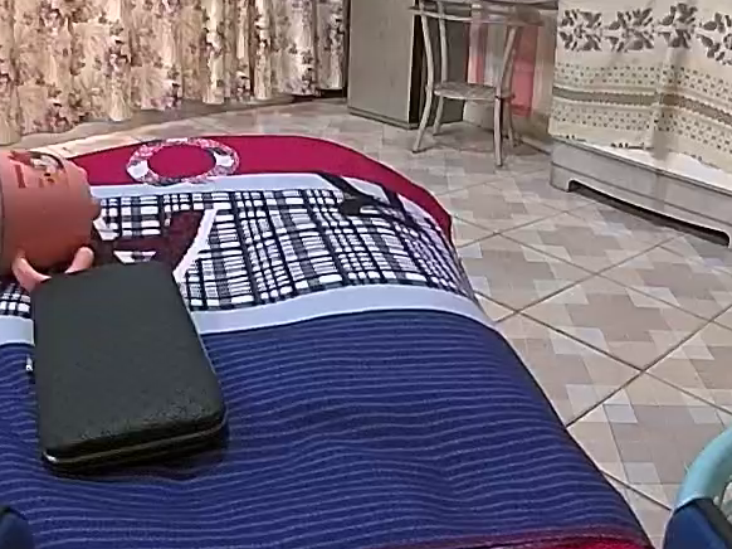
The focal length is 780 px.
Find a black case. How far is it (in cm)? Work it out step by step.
Pixel: (122, 364)
Edge pixels: (33, 380), (203, 347)
Apparent span = √((203 - 33)² + (380 - 347)²) = 173 px
Physical span ≈ 7.9 cm
Depth = focal length × physical span / apparent span = 780 × 7.9 / 173 = 35.6 cm
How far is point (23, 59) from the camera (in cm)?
240.7
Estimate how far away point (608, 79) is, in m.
2.005
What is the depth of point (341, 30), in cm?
309.8
